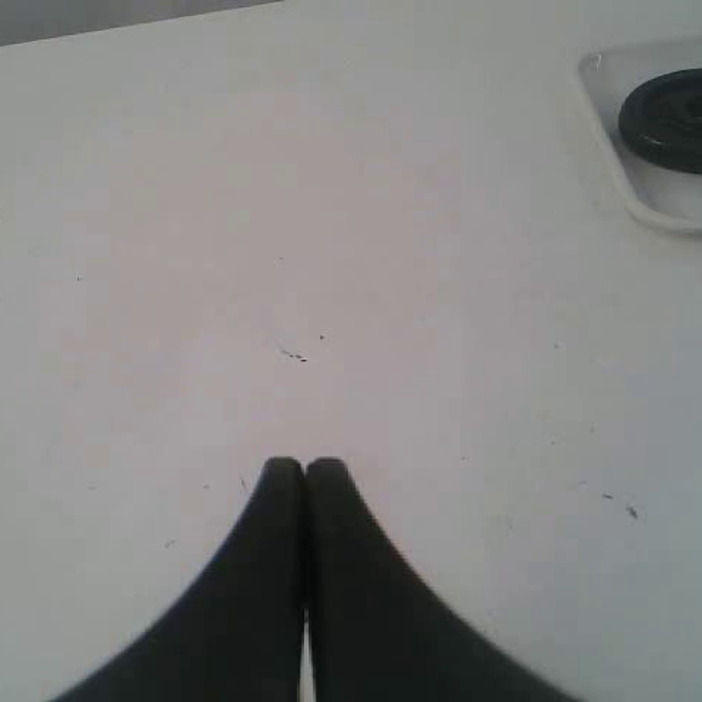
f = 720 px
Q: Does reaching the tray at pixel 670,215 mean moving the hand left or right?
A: Right.
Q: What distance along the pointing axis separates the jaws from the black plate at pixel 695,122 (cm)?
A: 30.5 cm.
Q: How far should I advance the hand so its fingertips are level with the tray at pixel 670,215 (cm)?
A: 25.5 cm.
